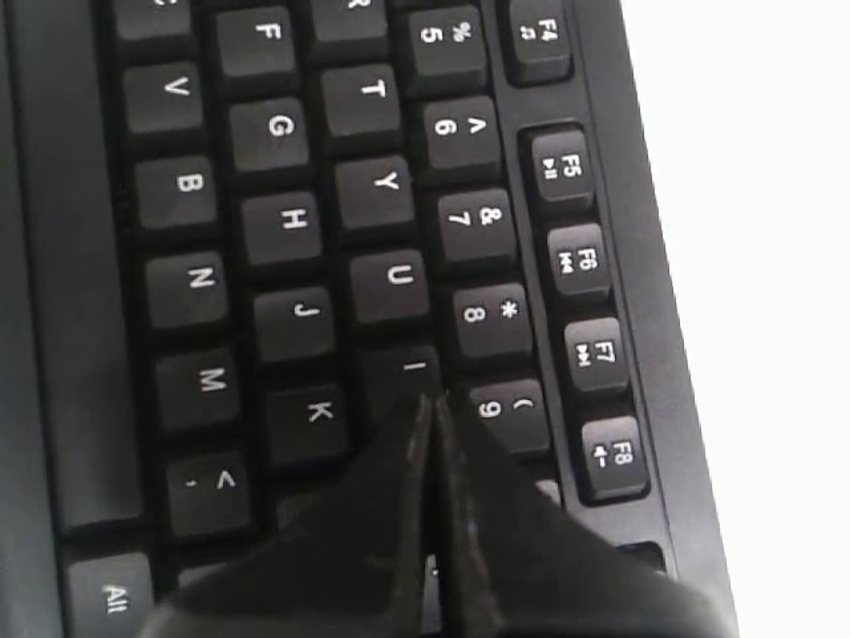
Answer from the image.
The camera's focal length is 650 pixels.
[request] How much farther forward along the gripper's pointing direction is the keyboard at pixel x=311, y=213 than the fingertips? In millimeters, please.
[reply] ~26 mm
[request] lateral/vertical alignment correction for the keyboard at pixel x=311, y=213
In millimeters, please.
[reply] 23 mm to the left / 43 mm up
